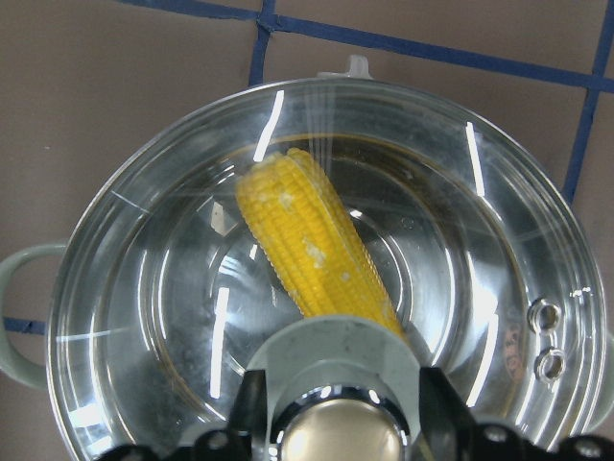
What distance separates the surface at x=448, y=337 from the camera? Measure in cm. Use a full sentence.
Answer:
The surface at x=448, y=337 appears at a camera distance of 27.1 cm.
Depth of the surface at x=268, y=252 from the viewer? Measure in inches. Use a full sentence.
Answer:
In this image, the depth of the surface at x=268, y=252 is roughly 9.5 in.
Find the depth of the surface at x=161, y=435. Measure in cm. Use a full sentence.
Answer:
Looking through the camera, the surface at x=161, y=435 is about 23.1 cm away.
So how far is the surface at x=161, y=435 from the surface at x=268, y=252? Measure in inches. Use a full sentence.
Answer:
The surface at x=161, y=435 and the surface at x=268, y=252 are 4.3 in apart.
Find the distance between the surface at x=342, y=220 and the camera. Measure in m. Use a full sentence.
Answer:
The camera sees the surface at x=342, y=220 at a depth of 0.239 m.
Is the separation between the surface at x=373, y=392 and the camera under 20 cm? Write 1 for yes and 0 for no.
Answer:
1
